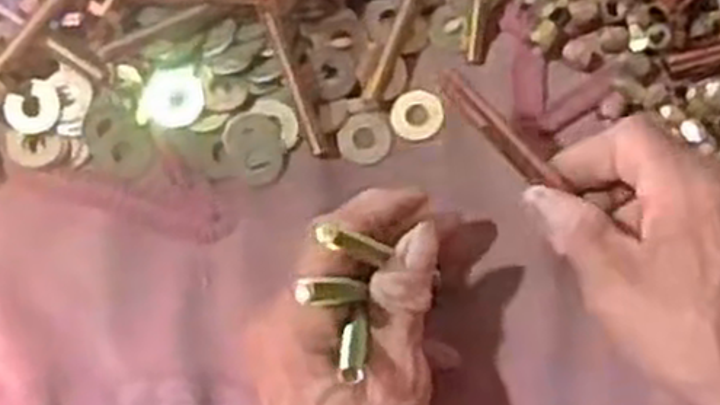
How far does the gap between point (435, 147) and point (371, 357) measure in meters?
0.124

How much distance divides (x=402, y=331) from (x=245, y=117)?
14.1 centimetres

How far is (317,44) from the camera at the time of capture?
0.529 meters

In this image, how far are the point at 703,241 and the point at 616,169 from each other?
5.5 cm

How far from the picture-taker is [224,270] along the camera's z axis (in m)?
0.500

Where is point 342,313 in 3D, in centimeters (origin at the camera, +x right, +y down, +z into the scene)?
(-0.7, 4.4, 44.6)

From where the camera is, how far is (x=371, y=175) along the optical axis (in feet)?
1.719

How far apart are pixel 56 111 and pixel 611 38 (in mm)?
262

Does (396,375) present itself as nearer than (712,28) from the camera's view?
Yes

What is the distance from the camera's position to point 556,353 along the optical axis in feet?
1.626

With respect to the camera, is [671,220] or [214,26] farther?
[214,26]

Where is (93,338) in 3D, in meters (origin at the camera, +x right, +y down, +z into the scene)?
(-0.119, 0.061, 0.502)

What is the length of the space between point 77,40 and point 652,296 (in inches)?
11.24

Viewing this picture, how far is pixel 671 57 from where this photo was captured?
21.38 inches

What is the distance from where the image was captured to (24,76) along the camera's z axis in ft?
1.701

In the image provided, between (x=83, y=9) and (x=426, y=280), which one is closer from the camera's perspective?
(x=426, y=280)

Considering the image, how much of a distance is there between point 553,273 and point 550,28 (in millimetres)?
119

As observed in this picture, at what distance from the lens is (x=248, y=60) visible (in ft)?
1.745

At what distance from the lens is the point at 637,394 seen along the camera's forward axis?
1.603 feet

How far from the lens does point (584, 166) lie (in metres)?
0.474

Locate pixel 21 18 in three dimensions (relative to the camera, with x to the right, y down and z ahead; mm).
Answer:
(-157, -85, 527)
